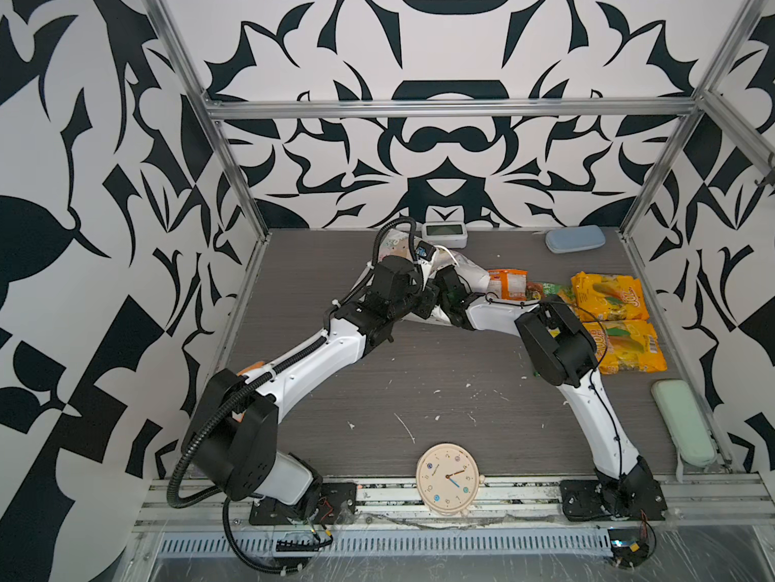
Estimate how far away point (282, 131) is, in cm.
102.2
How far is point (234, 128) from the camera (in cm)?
100.7
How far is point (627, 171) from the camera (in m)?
1.12
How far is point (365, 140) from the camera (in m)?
1.04
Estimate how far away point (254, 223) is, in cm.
122.3
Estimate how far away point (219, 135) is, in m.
1.00
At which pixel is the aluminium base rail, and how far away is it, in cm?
(705, 515), 73.8 cm
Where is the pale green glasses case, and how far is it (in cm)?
(691, 431), 81.3 cm
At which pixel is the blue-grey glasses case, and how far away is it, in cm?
(558, 240), 117.5 cm
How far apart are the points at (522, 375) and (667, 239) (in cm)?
58.3
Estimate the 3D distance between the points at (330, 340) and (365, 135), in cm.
66.3
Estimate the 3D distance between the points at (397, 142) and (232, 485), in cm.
86.4
